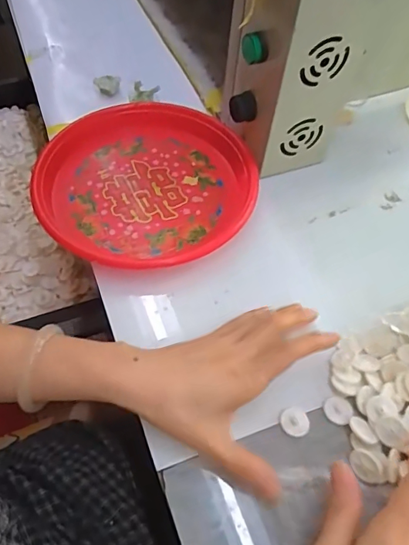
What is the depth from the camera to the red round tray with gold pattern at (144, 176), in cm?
50.3
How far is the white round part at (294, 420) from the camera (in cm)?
35.5
